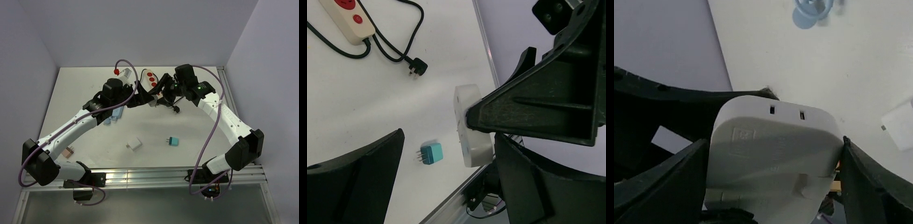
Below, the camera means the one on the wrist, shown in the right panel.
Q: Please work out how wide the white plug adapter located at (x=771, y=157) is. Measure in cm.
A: Just about 5.5 cm.
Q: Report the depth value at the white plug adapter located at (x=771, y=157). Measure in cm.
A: 13.3 cm from the camera.
